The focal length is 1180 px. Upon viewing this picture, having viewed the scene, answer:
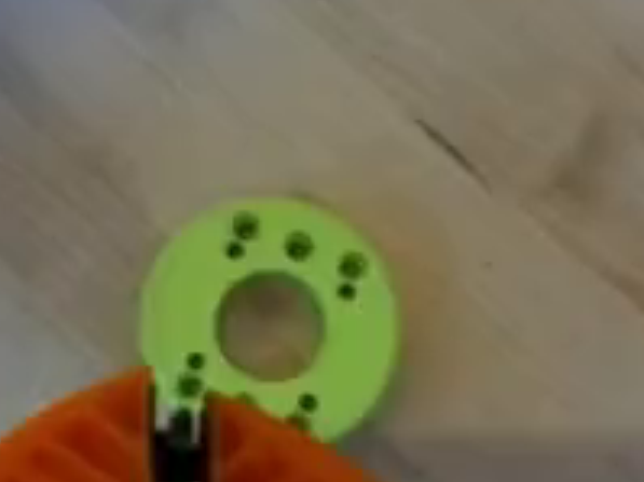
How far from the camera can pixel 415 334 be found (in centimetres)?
42.5

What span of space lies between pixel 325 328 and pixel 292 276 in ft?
0.068

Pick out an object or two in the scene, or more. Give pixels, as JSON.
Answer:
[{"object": "small black screw", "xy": [179, 444]}]

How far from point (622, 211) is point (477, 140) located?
2.24 inches

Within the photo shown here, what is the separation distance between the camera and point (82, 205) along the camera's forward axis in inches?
16.54

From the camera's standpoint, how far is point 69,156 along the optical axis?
1.385ft

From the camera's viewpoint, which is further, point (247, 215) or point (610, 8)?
point (610, 8)

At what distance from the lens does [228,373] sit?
39.8 centimetres

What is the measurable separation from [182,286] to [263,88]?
0.081 metres

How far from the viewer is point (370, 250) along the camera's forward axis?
40.8 cm

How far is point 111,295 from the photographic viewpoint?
1.366 ft

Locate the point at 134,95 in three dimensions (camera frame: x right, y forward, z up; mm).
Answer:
(-68, 428, 52)

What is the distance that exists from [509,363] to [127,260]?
5.50 inches

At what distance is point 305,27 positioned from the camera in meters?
0.437

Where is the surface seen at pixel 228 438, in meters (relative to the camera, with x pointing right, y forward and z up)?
(-0.014, 0.173, -0.029)

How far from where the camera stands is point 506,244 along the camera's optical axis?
17.03 inches

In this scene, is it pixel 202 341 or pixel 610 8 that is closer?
pixel 202 341
